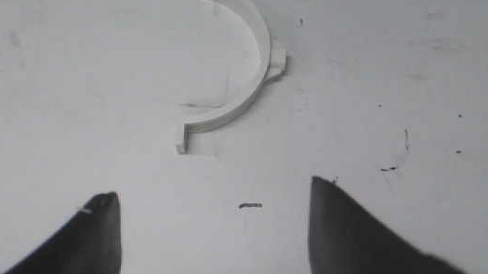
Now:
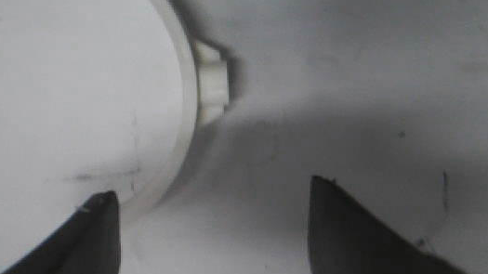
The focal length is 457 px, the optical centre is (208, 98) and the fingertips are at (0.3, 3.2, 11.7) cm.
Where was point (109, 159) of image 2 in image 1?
[208, 97]
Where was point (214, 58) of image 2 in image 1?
[278, 48]
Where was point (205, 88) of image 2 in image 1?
[273, 57]
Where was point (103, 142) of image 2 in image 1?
[206, 88]
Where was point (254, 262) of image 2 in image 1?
[288, 168]
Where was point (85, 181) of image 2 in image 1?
[191, 107]
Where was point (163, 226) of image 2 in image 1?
[234, 137]
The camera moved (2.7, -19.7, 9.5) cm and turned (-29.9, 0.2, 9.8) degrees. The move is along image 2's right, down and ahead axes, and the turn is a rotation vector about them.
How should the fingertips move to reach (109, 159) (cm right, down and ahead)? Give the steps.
In image 1: (208, 97)
Lens distortion: small
Corrected for the turn = (208, 97) rotated by (29.9, -0.2, -9.8) degrees = (183, -165)
Parallax in y = -165 - 159 = -324 px
Pixels from centre = -165 - 98 = -263 px
Depth = (focal length * move down - pixels from centre * move ahead) / parallax = (457 * (-19.7) - (-263) * 9.5) / (-324) = (-9002.9 - (-2498.5)) / (-324) = -6504.4 / (-324) = 20.1 cm
Right of the camera = (x - centre x) * depth / focal length = (109 - 208) * 20.1 / 457 = -4.4 cm
Down from the camera = (y - centre y) * depth / focal length = (159 - 98) * 20.1 / 457 = 2.7 cm
Offset = (right, down, depth) - fingertips = (-4.4, 2.7, 20.1) - (0.3, 3.2, 11.7) = (-4.7, -0.5, 8.4) cm
If I closed now, would that point be between the fingertips? no
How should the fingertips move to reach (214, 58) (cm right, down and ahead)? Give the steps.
In image 1: (278, 48)
Lens distortion: small
Corrected for the turn = (278, 48) rotated by (29.9, -0.2, -9.8) degrees = (257, -250)
Parallax in y = -250 - 58 = -308 px
Pixels from centre = -250 - 98 = -348 px
Depth = (focal length * move down - pixels from centre * move ahead) / parallax = (457 * (-19.7) - (-348) * 9.5) / (-308) = (-9002.9 - (-3306)) / (-308) = -5696.9 / (-308) = 18.5 cm
Right of the camera = (x - centre x) * depth / focal length = (214 - 208) * 18.5 / 457 = 0.2 cm
Down from the camera = (y - centre y) * depth / focal length = (58 - 98) * 18.5 / 457 = -1.6 cm
Offset = (right, down, depth) - fingertips = (0.2, -1.6, 18.5) - (0.3, 3.2, 11.7) = (-0.1, -4.8, 6.8) cm
If I closed now, would that point be between the fingertips? no
